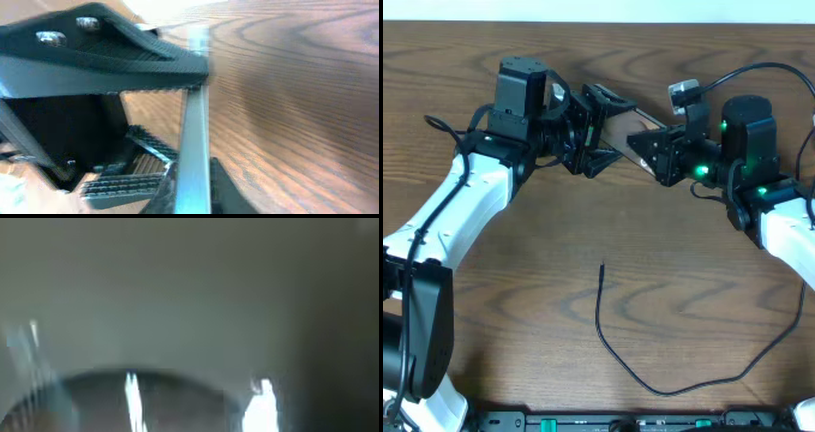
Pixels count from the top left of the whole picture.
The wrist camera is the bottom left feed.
> Depth reading at the phone @ (137,333) in inches? Format: JSON
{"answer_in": 2.5}
> What is the direct line distance between point (204,340) and the phone @ (137,333) in inches? Format: JSON
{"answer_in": 0.4}
> Point (204,340) is how far from the camera in inches? Format: JSON
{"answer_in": 2.6}
